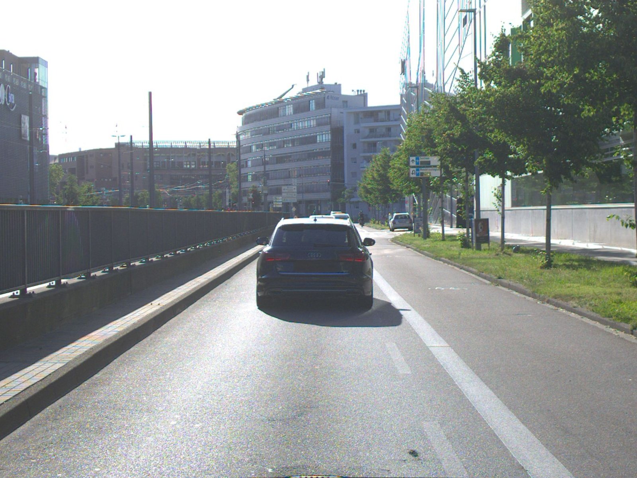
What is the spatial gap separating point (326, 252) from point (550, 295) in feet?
18.3

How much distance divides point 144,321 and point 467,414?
7.24 m

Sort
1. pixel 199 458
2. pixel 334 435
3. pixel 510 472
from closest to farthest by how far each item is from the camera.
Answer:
pixel 510 472
pixel 199 458
pixel 334 435

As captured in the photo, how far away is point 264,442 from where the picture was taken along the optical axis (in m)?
9.07

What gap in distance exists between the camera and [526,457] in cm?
864

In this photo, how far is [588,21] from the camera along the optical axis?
912 inches

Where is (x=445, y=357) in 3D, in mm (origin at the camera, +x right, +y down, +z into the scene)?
(1328, 1224, 14245)

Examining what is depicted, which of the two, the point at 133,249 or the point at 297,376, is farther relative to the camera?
the point at 133,249

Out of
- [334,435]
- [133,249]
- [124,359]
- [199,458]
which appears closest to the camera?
[199,458]

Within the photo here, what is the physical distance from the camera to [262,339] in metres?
16.0

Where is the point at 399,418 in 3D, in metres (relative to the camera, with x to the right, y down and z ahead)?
(0.61, 1.33, 10.21)

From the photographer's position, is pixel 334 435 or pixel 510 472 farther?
pixel 334 435

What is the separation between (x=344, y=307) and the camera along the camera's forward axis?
21249 mm

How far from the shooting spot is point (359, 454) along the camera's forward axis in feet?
28.6

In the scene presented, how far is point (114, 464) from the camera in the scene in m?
8.28

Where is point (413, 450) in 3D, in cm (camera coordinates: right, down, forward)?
(62, 136, 885)

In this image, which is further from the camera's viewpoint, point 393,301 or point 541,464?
point 393,301

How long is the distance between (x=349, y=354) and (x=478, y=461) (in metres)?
6.09

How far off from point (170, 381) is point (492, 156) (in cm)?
3249

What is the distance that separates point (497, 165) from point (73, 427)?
43.9m

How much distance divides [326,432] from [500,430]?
1246 mm

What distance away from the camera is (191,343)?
15472mm

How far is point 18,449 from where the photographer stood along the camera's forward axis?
874cm
